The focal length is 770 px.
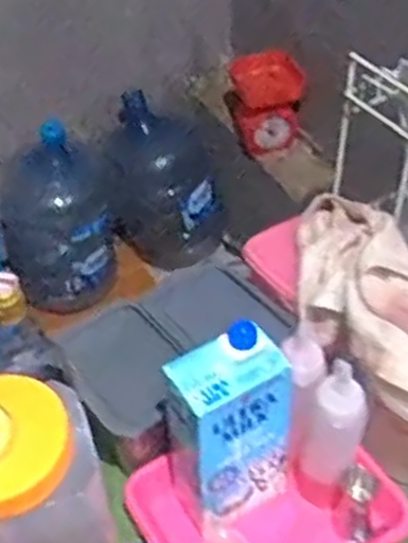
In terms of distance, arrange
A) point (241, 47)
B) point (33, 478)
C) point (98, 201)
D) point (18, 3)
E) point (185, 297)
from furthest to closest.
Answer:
point (241, 47) → point (98, 201) → point (18, 3) → point (185, 297) → point (33, 478)

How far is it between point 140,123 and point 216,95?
0.721 feet

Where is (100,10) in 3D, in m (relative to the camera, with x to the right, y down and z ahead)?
(-0.245, -0.619, 1.761)

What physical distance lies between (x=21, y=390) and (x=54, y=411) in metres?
0.03

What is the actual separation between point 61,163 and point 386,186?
3.382ft

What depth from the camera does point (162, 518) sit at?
2.485 feet

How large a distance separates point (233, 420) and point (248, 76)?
4.370 feet

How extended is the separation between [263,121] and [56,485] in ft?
4.57

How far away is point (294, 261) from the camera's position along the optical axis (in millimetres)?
816

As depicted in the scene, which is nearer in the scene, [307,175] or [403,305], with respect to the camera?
[403,305]

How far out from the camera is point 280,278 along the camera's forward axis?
0.81 metres

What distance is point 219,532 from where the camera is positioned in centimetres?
73.0

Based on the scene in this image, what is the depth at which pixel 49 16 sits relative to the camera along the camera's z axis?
5.651ft

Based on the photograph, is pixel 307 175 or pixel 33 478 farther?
pixel 307 175

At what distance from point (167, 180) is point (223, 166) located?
15.3 cm

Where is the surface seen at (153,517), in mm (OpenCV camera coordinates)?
(-49, 231, 758)

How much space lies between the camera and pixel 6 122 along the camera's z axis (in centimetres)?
179.0

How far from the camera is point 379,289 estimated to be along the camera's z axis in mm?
752

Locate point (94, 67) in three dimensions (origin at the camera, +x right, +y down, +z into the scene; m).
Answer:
(-0.268, -0.502, 1.841)

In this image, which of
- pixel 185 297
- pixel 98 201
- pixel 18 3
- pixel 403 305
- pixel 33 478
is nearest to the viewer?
pixel 33 478

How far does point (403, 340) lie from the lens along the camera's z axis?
0.72m

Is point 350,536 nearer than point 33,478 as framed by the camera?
No

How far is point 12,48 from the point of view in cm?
171.3
